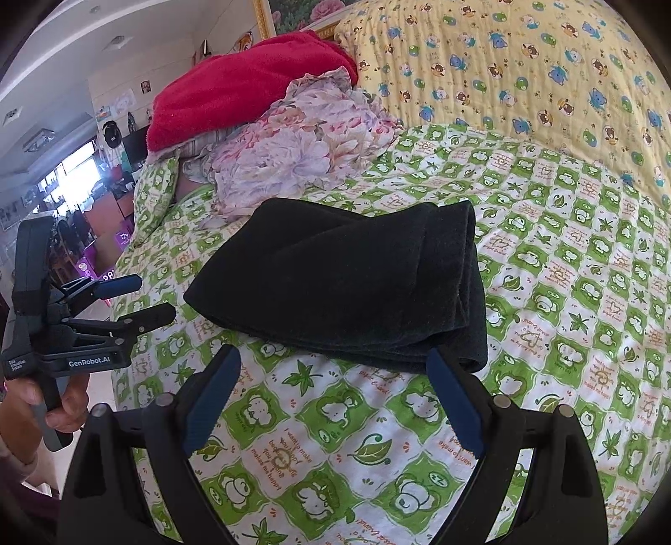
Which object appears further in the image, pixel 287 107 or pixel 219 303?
pixel 287 107

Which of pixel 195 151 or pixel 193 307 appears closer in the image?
pixel 193 307

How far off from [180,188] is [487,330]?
625 mm

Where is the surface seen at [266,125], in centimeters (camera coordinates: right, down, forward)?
(-13.6, -30.6, 45.0)

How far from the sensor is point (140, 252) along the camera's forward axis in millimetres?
410

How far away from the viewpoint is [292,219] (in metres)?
0.242

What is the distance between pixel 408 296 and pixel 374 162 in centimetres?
38.2

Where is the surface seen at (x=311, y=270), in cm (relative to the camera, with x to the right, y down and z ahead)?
(-1.6, -0.4, 18.5)

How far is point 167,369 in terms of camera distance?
201mm

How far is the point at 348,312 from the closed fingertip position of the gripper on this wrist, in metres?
0.039

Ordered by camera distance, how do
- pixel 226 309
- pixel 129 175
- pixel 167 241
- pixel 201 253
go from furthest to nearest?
pixel 129 175 > pixel 167 241 > pixel 201 253 > pixel 226 309

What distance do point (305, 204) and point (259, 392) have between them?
7.21 inches

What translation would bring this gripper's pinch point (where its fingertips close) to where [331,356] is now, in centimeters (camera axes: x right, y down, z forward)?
(-0.3, 2.5, 6.2)

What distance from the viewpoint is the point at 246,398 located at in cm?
17.2

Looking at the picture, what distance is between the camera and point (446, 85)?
0.365 m

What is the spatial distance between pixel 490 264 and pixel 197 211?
52.1cm

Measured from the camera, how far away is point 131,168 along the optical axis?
1844mm

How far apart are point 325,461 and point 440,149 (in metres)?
0.491

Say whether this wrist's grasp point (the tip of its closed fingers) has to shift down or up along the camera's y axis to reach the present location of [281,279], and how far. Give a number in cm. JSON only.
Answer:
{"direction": "up", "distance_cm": 3.4}

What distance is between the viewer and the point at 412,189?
35.6cm

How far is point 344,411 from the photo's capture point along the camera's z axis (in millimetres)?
156

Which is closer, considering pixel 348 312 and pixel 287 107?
pixel 348 312

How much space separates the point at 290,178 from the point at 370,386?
0.385 meters

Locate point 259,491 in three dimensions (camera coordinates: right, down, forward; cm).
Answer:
(-4.7, 13.8, 11.6)

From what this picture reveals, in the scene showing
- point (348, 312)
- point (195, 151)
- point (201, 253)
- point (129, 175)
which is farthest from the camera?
point (129, 175)

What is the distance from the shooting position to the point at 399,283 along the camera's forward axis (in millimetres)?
158

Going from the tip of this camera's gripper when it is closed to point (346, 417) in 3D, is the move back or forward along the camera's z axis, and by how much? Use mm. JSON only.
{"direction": "forward", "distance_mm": 24}
